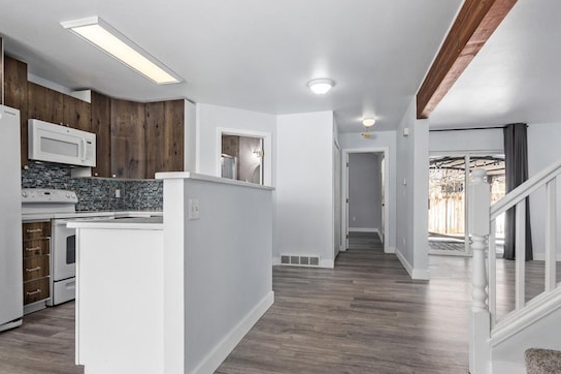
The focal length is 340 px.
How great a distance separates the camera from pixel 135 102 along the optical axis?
4.66 metres

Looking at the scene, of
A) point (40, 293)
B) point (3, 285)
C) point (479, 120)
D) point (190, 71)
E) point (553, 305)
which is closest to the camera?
point (553, 305)

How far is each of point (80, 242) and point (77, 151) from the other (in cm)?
226

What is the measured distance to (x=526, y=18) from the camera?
250cm

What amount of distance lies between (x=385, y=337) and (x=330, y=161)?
3.04 m

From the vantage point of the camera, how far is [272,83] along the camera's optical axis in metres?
3.95

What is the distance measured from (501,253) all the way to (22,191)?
750 cm

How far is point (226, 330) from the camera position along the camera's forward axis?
7.39 ft

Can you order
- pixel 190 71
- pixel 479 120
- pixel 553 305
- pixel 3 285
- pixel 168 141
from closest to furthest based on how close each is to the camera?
pixel 553 305, pixel 3 285, pixel 190 71, pixel 168 141, pixel 479 120

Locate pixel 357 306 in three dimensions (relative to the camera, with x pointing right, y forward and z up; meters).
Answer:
(0.73, 3.27, -1.14)

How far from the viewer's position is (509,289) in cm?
397

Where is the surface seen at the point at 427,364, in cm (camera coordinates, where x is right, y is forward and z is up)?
(92, 216, -111)

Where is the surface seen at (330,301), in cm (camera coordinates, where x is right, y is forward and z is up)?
(50, 341, -115)

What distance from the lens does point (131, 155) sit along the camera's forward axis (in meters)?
4.53

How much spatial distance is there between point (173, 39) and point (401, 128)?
4.27m

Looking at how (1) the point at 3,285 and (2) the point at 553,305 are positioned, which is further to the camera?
(1) the point at 3,285

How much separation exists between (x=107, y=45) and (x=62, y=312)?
243 cm

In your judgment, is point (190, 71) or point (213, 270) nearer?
point (213, 270)

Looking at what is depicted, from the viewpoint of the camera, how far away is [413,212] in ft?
15.0

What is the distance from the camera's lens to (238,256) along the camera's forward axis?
247cm

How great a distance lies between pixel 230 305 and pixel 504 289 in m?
3.36

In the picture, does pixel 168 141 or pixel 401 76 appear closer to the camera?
pixel 401 76

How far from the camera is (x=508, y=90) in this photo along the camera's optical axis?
4.17m
